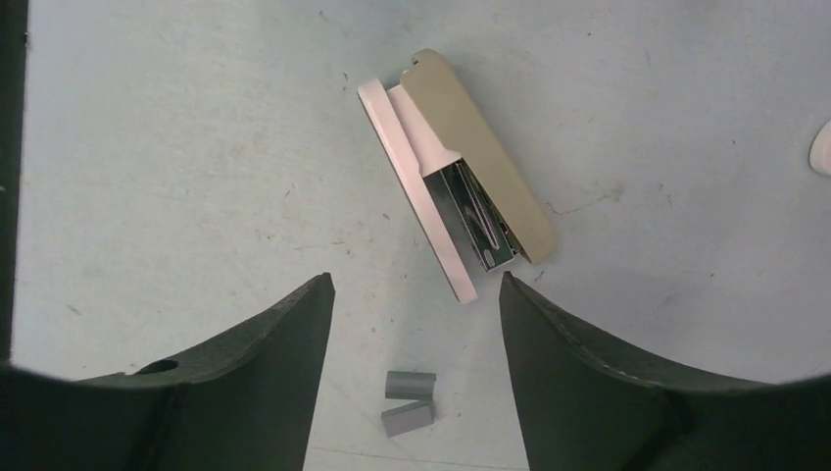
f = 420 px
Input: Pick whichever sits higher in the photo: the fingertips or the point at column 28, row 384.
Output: The fingertips
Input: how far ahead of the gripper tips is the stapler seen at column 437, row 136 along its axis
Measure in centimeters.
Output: Roughly 5.4 cm
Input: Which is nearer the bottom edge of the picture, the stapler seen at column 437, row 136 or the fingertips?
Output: The fingertips
